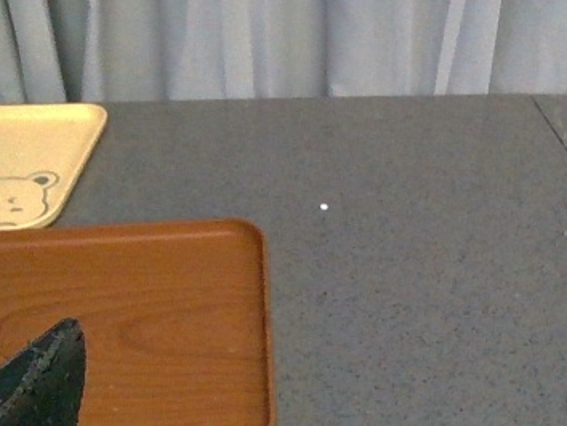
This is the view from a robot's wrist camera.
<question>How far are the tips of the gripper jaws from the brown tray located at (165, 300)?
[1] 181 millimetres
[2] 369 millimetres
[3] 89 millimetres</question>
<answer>[2]</answer>
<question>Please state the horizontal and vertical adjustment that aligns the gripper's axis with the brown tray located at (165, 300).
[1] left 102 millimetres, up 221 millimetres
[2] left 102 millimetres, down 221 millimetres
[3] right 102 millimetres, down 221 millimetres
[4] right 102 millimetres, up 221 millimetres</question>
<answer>[2]</answer>
